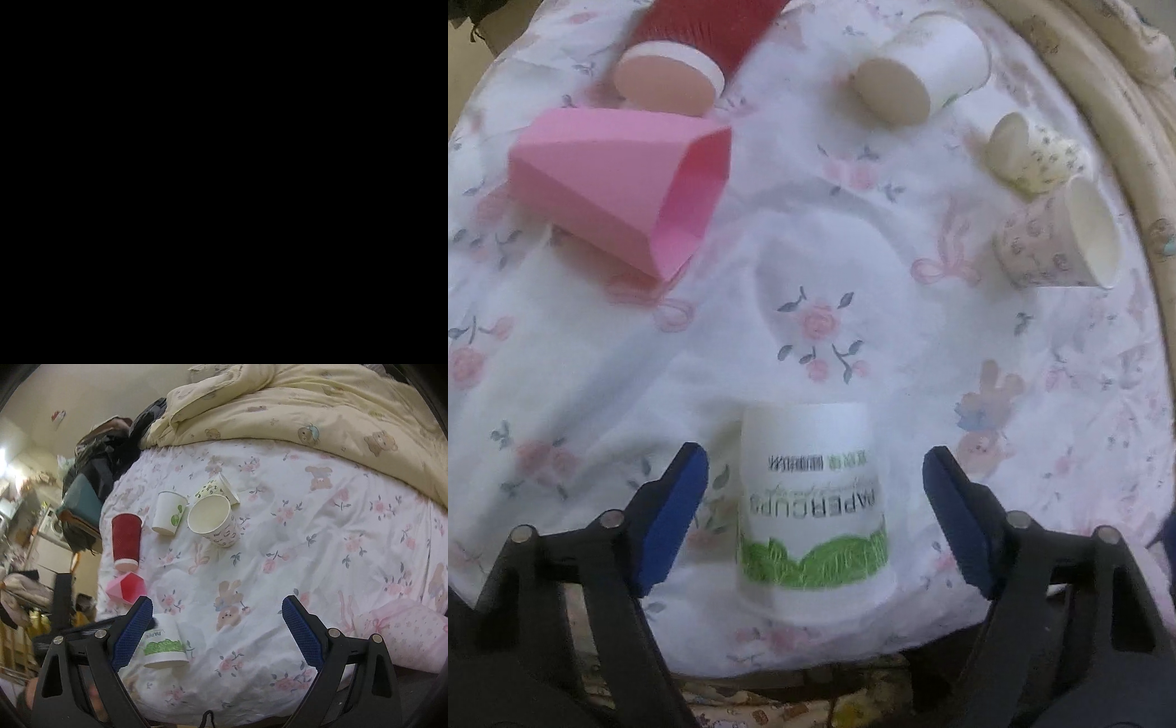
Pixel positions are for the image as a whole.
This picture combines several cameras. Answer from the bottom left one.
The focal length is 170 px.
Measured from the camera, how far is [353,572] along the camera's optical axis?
17.2 cm

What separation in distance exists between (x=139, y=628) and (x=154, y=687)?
0.250 m

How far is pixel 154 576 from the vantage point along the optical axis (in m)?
0.348

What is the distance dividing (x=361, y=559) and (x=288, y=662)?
0.165 metres

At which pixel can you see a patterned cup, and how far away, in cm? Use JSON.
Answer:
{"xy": [214, 520], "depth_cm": 25.5}

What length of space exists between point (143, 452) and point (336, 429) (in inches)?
35.40

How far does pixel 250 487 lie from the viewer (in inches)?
12.63

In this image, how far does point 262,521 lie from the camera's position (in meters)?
0.280

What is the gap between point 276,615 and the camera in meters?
0.207

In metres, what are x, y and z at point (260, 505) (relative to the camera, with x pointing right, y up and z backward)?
(0.078, 0.078, -0.292)

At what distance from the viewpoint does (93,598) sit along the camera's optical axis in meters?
1.305

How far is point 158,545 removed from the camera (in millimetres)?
378

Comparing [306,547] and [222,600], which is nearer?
[306,547]

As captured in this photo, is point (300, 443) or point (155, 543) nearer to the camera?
point (300, 443)

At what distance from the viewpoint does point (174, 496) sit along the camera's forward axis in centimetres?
34.3

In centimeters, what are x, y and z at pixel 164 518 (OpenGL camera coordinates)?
(-10.6, 6.5, -33.5)

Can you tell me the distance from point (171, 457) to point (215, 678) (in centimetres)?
63.8

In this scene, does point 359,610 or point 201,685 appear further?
point 201,685

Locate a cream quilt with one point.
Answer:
(308, 406)
